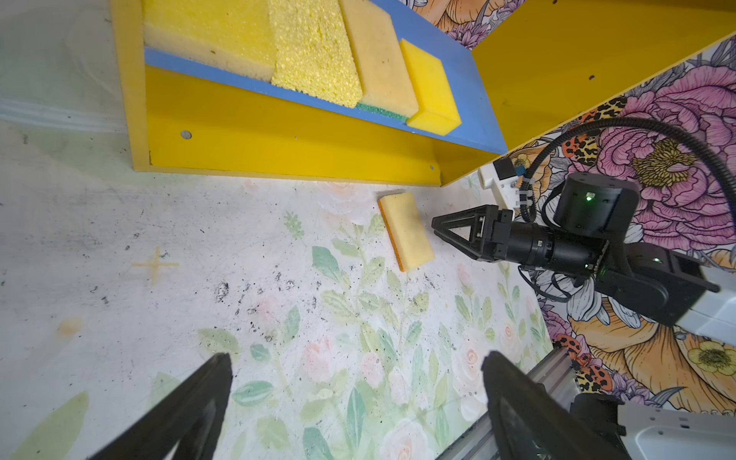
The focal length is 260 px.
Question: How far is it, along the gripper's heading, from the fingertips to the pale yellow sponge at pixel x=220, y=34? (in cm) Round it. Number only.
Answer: 12

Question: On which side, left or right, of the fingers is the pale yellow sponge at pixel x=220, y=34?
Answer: left

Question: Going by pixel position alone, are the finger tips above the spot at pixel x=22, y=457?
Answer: yes

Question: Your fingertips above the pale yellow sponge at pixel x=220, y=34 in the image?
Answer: no

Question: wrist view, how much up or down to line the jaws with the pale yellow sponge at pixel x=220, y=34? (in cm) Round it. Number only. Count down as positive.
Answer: -11

